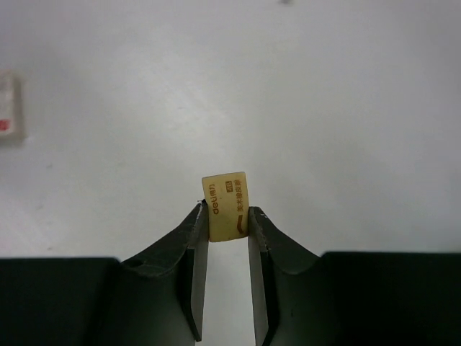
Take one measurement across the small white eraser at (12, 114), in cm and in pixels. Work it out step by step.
True size ≈ 5.4 cm
Opposite edges: (12, 73), (12, 138)
Apparent size = 138 - 73 = 65 px
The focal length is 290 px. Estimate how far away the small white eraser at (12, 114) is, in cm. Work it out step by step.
Distance from the camera = focal length · true size / apparent size = 290 · 5.4 / 65 = 24.1 cm
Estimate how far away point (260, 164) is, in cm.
26.8
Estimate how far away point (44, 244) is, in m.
0.23
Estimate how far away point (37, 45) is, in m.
0.25
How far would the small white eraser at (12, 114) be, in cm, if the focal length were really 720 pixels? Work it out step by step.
Distance from the camera = focal length · true size / apparent size = 720 · 5.4 / 65 = 59.8 cm
